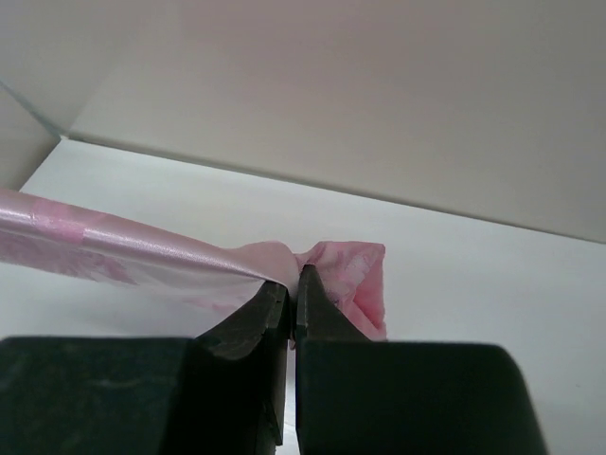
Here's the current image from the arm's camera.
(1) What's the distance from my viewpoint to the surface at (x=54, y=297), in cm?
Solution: 63 centimeters
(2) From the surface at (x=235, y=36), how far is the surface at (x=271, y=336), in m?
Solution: 0.45 meters
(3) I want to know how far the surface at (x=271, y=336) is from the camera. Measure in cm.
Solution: 8 centimeters
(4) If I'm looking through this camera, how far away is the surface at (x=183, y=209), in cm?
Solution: 69 centimeters
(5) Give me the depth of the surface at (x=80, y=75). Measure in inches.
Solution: 24 inches
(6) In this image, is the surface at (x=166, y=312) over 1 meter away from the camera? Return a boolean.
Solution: false
